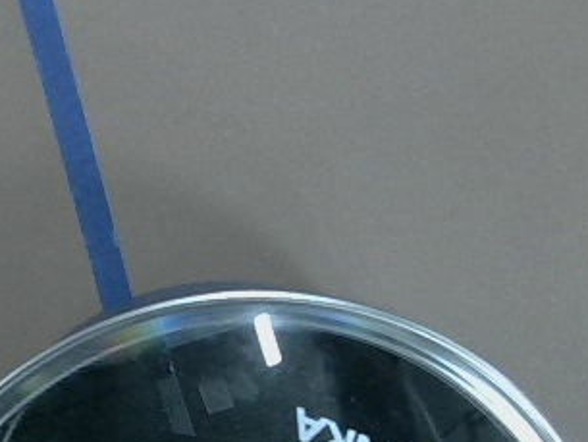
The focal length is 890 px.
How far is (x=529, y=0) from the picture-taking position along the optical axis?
11.48 inches

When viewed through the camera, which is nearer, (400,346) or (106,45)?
(400,346)

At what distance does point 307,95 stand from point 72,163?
0.246 ft

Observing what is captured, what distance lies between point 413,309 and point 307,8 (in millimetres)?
99

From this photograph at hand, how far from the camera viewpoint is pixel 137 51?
0.889 feet

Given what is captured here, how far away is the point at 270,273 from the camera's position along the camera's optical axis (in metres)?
0.28

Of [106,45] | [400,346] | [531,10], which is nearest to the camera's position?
[400,346]

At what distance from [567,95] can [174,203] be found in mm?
129

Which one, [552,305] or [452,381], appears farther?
[552,305]

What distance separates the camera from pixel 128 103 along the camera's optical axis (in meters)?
0.27

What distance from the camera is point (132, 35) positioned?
0.887ft

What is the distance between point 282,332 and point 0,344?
101mm

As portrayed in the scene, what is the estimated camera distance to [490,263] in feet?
0.96

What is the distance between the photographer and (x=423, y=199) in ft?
0.95

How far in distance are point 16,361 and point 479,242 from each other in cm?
15.1

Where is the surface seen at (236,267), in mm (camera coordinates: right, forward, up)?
(-18, 279, -14)

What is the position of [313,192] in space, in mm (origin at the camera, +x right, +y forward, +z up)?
(6, 282, 9)

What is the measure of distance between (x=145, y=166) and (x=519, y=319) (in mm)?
130

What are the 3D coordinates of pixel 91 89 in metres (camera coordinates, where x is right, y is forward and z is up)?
(-0.061, 0.269, 0.040)

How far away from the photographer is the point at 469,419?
220 mm

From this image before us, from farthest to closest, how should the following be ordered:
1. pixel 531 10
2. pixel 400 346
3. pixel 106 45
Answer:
pixel 531 10 → pixel 106 45 → pixel 400 346

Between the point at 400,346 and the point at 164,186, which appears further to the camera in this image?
the point at 164,186

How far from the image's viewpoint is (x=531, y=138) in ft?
0.96
